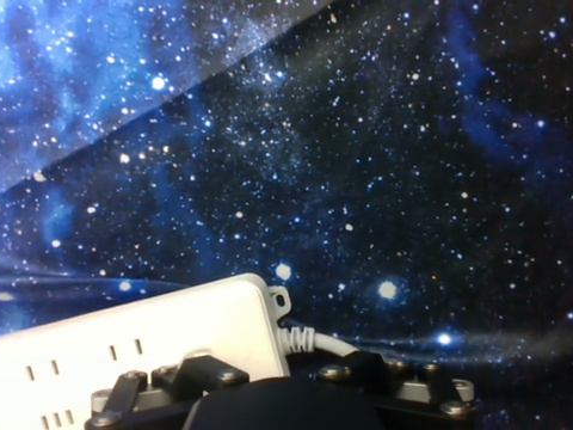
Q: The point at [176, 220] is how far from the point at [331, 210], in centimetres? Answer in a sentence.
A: A string stretched from the point at [331, 210] to the point at [176, 220] would measure 8.0 centimetres.
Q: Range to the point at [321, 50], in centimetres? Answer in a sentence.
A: Judging by eye, the point at [321, 50] is 26.9 centimetres from the camera.
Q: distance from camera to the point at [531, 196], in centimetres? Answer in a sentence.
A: From the viewpoint of this photo, the point at [531, 196] is 26.8 centimetres away.
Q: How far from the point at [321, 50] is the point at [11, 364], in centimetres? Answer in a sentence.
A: The point at [11, 364] and the point at [321, 50] are 21.3 centimetres apart.
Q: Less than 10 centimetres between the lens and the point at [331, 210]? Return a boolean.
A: False
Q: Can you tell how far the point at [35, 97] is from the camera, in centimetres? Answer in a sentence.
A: The depth at the point at [35, 97] is 27.8 centimetres.
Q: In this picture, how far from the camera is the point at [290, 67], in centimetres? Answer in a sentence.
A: The picture puts the point at [290, 67] at a depth of 27.1 centimetres.
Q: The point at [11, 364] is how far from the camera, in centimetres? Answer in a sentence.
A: In this image, the depth of the point at [11, 364] is roughly 25.9 centimetres.
